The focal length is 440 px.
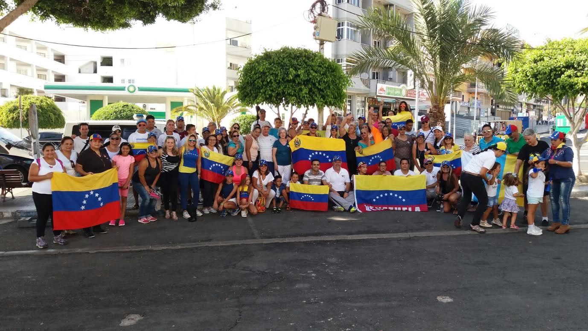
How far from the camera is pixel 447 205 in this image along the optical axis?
31.8 feet

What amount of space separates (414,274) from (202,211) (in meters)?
5.41

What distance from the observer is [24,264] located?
6289mm

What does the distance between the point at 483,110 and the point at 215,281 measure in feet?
234

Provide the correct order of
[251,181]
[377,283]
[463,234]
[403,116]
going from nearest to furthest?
[377,283]
[463,234]
[251,181]
[403,116]

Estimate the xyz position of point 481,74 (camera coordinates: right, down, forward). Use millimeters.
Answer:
(6166, -3009, 14492)

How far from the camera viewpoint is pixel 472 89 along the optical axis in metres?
63.0

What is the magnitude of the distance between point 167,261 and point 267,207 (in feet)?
12.7

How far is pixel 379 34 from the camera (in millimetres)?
14422

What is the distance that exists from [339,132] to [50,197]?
6.93 m

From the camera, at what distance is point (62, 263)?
6344mm

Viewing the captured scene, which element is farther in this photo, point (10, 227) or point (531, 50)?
point (531, 50)

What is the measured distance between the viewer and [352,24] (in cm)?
3572

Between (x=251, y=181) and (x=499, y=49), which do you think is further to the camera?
(x=499, y=49)

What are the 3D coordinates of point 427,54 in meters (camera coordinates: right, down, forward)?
(4.33, -3.59, 14.25)

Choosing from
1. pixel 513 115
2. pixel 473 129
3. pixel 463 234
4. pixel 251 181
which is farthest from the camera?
pixel 513 115

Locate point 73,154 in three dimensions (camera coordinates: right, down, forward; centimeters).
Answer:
(-397, -20, 793)

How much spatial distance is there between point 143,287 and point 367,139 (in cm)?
700

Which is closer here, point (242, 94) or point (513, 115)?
point (242, 94)

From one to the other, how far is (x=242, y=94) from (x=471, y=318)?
1016 centimetres

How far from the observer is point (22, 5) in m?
7.88

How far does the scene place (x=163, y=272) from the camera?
5.87 metres

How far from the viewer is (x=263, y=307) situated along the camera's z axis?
4.67 metres
